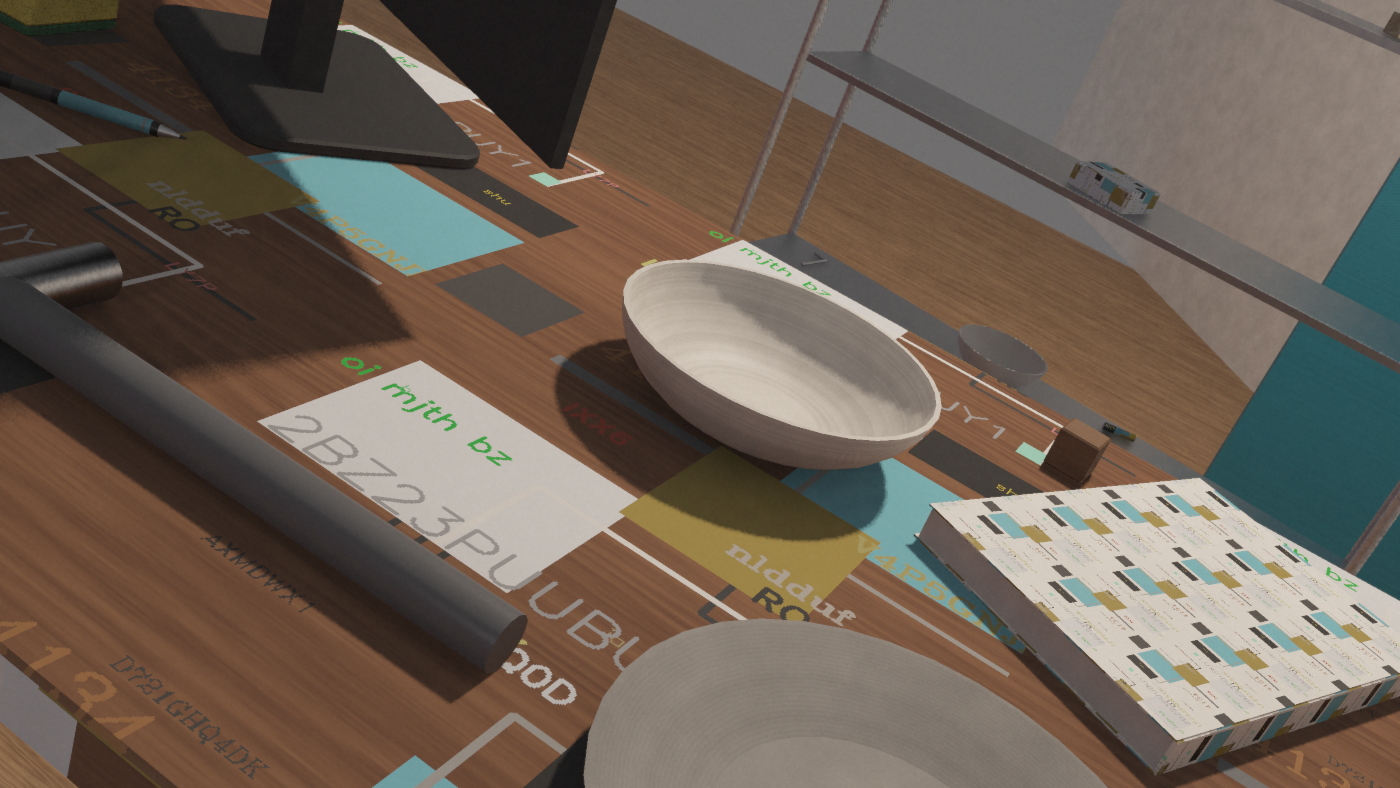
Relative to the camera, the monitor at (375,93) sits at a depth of ninety-five centimetres.
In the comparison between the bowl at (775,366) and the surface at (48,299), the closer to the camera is the surface at (48,299).
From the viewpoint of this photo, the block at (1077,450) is eighty-two centimetres away.
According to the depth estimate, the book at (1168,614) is sixty-seven centimetres from the camera.
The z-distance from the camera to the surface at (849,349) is eighty centimetres.
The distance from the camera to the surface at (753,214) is three hundred ninety-four centimetres.
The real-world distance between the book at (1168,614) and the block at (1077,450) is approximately sixteen centimetres.
